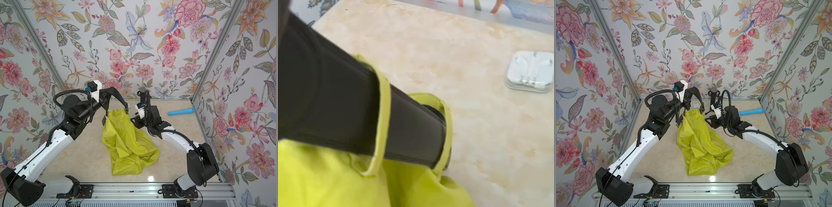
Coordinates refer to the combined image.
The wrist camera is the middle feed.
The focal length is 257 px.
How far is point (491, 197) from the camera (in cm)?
29.8
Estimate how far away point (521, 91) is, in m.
0.36
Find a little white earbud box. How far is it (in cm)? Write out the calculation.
Position in the image: (531, 71)
Edges: (528, 91), (534, 51)
Apparent size = sqrt((534 - 528)**2 + (91 - 51)**2) = 40 px
Physical size ~ 5.7 cm
Distance from the camera = focal length * physical size / apparent size = 257 * 5.7 / 40 = 36.6 cm
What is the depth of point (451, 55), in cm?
43.1
